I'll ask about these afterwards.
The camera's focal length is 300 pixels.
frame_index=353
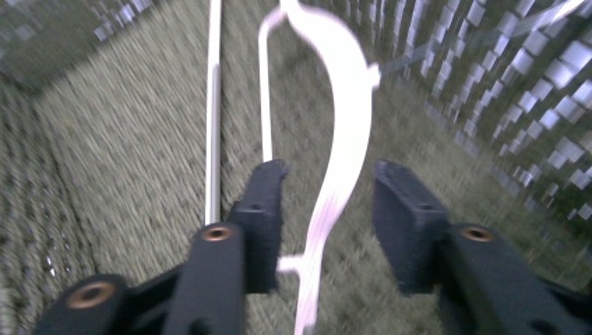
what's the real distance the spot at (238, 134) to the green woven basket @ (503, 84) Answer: 16.3 centimeters.
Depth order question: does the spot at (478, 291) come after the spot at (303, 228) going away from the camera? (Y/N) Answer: N.
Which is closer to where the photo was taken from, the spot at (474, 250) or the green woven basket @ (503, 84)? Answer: The spot at (474, 250).
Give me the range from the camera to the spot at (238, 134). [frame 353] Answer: 22.3 centimeters.
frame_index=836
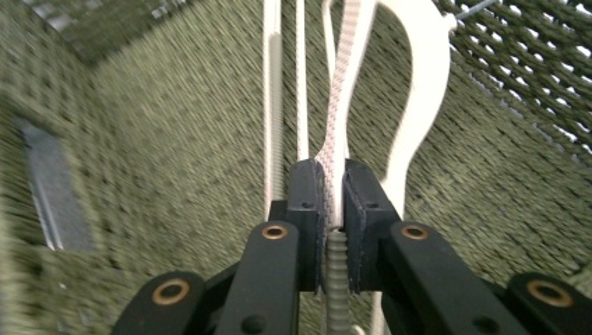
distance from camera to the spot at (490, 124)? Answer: 20.6 centimeters.
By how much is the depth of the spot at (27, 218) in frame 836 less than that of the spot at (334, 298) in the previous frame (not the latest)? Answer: 6.8 centimeters.
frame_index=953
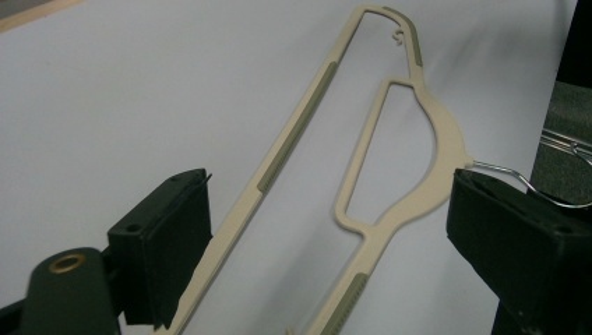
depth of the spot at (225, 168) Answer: 20.5 centimeters.
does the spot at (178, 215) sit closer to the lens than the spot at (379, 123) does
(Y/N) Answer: Y.
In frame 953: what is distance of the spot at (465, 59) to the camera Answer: 27.9 centimeters.
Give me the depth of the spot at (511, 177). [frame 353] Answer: 17.8 centimeters.
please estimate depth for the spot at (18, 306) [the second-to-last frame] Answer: 9.3 centimeters.
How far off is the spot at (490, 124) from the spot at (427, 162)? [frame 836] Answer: 5.2 centimeters.
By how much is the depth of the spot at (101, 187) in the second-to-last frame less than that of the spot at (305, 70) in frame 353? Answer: 5.2 centimeters.
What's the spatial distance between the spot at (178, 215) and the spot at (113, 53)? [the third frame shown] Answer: 29.5 centimeters.
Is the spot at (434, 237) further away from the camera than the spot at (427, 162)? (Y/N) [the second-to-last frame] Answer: N.
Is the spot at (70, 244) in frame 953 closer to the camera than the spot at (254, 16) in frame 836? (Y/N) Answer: Y.
